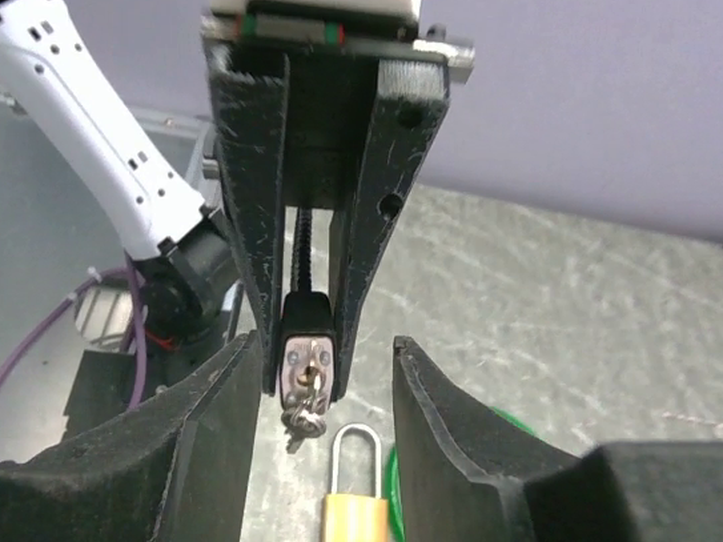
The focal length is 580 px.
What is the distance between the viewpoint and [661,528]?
31mm

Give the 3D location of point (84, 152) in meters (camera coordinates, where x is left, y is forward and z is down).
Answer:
(0.202, 0.415, -0.086)

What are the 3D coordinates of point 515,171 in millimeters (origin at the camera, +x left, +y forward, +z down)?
(-209, 789, -135)

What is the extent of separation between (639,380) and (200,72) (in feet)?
2.080

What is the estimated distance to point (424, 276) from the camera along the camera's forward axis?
685 millimetres

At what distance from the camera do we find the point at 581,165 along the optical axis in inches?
30.56

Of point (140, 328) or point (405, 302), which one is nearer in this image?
point (140, 328)

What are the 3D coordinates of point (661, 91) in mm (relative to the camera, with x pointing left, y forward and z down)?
(-349, 680, -209)

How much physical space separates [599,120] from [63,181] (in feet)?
2.097

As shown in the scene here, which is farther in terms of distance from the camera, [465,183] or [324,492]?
[465,183]

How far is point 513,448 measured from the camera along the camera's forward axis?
0.252 ft

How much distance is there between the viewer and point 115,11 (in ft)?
2.086

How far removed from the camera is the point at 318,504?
51.2 centimetres

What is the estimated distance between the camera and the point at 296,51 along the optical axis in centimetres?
15.7

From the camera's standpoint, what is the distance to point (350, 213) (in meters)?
0.190

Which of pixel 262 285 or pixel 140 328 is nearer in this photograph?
pixel 262 285

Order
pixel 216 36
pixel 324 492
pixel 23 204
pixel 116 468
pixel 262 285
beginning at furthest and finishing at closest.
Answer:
1. pixel 23 204
2. pixel 324 492
3. pixel 262 285
4. pixel 216 36
5. pixel 116 468

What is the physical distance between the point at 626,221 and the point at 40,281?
77.5 centimetres

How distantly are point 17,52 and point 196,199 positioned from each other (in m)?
0.157

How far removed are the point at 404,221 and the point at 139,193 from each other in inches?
14.55

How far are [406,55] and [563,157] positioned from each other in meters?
0.661

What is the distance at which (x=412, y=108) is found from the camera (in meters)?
0.163

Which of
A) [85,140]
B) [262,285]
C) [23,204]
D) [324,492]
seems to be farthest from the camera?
[23,204]
